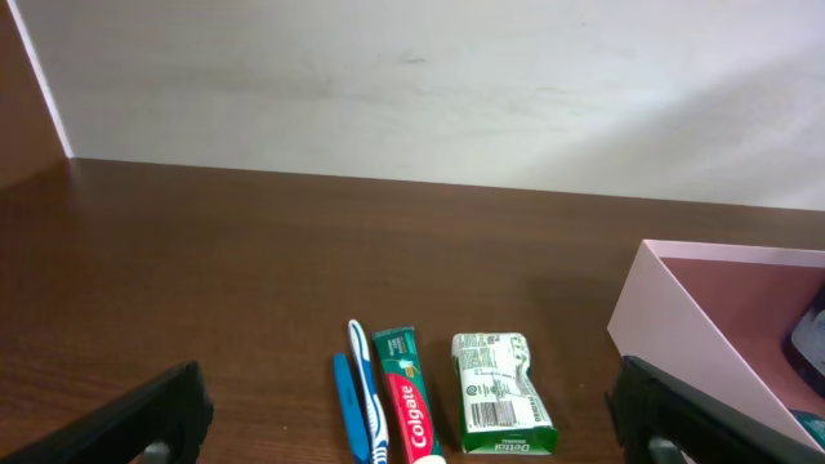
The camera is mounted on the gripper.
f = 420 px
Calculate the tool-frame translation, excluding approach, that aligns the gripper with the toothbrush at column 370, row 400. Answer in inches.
left by 1.1 inches, down by 5.9 inches

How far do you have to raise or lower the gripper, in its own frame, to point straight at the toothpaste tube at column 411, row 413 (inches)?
down by 5.8 inches

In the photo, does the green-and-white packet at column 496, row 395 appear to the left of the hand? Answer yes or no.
no

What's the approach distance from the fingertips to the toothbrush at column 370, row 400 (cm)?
13.0 centimetres

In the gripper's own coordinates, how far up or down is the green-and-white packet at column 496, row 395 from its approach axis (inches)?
down by 5.3 inches

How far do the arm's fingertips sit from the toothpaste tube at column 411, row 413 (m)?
0.187 metres

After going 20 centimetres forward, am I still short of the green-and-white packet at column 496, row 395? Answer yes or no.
no

